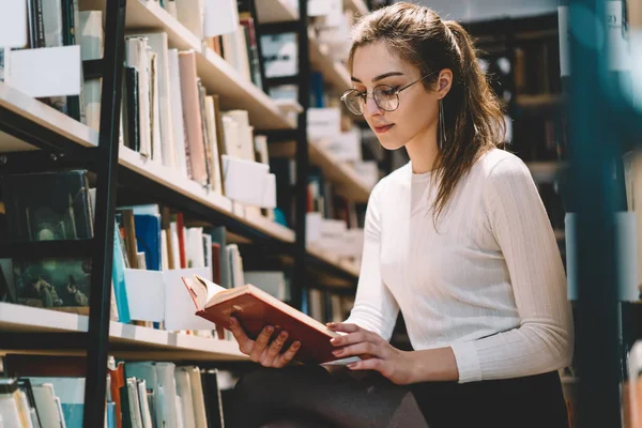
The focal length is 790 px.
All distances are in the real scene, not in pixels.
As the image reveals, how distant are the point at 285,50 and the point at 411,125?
4.72ft

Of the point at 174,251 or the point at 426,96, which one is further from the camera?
the point at 174,251

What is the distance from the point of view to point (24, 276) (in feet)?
4.93

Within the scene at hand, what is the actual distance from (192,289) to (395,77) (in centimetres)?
55

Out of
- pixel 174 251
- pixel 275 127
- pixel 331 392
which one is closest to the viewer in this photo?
pixel 331 392

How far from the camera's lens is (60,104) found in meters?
1.49

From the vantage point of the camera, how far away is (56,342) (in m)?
1.49

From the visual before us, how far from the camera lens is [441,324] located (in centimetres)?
140

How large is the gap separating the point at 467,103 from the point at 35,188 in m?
0.83

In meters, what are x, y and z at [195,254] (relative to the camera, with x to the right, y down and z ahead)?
(-0.32, 0.10, 2.02)

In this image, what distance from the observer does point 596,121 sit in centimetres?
53

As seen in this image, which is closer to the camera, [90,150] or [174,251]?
[90,150]

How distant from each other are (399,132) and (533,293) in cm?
41

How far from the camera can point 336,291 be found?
13.2 feet

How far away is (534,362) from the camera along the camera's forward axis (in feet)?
4.05

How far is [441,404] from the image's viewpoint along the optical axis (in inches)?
48.0

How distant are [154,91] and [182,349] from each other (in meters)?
0.64

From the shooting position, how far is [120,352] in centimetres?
201

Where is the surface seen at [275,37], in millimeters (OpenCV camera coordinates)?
(-164, -636, 2854)

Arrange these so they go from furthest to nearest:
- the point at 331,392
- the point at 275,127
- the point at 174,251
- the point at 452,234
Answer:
1. the point at 275,127
2. the point at 174,251
3. the point at 452,234
4. the point at 331,392

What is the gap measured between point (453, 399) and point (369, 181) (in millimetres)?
2616

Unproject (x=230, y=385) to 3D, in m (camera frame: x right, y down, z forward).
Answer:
(-0.33, 0.64, 2.93)

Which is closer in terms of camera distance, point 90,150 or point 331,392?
point 331,392
